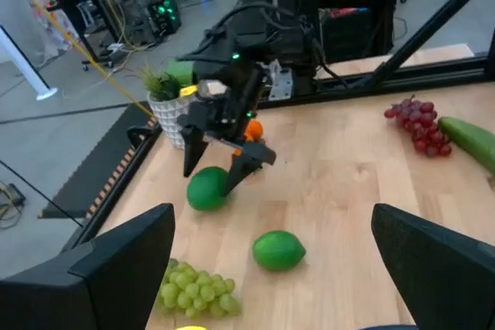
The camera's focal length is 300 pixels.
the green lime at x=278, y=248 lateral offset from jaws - right by 3.2 centimetres
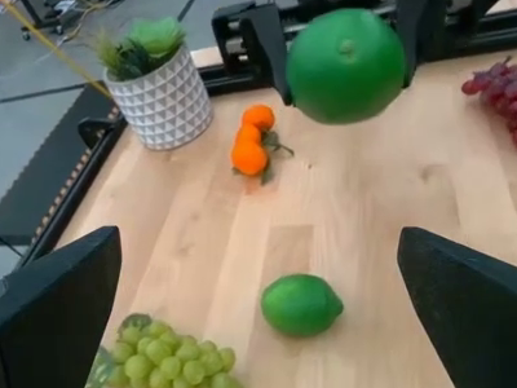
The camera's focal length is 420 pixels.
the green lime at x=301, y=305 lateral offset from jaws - right by 5.5 centimetres
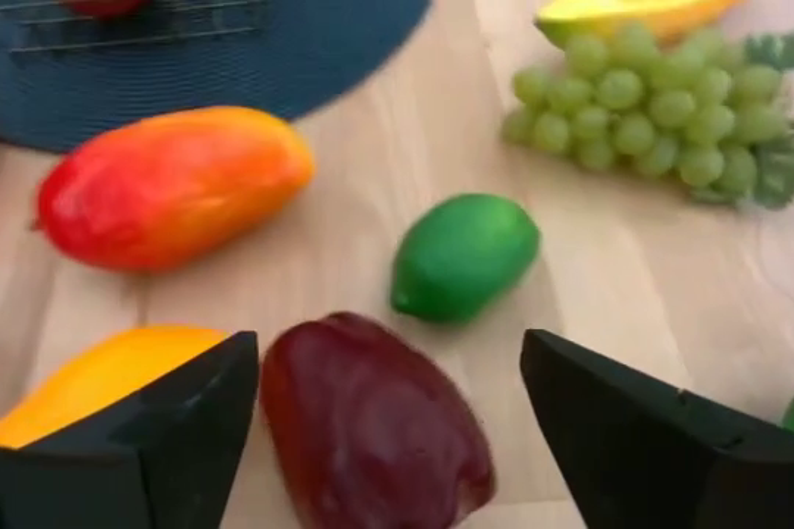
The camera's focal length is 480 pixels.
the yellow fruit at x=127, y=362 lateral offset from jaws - left by 8.2 centimetres
